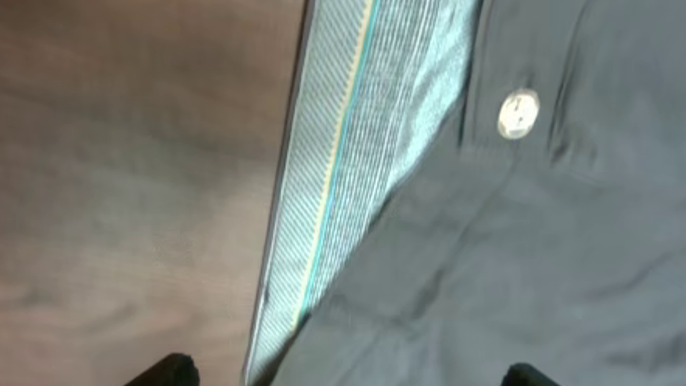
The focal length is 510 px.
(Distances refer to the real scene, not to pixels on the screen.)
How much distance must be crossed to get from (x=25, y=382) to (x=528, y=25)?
0.277 metres

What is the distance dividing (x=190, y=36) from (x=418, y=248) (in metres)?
0.136

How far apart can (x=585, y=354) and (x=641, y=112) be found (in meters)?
0.156

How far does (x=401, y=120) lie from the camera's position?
0.676 feet

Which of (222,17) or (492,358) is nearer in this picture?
(222,17)

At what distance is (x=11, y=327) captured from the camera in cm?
22.5

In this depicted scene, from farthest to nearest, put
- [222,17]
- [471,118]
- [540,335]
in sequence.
[540,335]
[471,118]
[222,17]

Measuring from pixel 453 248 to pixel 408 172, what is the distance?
50mm

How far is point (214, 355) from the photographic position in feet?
0.828

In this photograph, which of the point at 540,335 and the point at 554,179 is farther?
the point at 540,335

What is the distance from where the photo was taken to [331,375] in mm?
273

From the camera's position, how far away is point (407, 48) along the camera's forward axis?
19.2 cm

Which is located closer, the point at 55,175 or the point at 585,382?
the point at 55,175

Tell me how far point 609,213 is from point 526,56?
0.328 ft

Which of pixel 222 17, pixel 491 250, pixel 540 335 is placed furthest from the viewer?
pixel 540 335

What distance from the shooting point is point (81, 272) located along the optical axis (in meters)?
0.216

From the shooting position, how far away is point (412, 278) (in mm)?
248

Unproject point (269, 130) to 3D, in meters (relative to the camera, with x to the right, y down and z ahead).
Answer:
(-0.029, -0.024, 0.199)

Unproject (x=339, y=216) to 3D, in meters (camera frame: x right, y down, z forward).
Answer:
(-0.001, 0.010, 0.224)

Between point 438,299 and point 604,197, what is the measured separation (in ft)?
0.315

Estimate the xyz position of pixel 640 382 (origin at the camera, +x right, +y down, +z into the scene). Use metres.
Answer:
(0.196, 0.125, 0.323)

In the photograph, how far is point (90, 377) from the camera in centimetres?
24.6

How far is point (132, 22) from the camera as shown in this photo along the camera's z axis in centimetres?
17.3
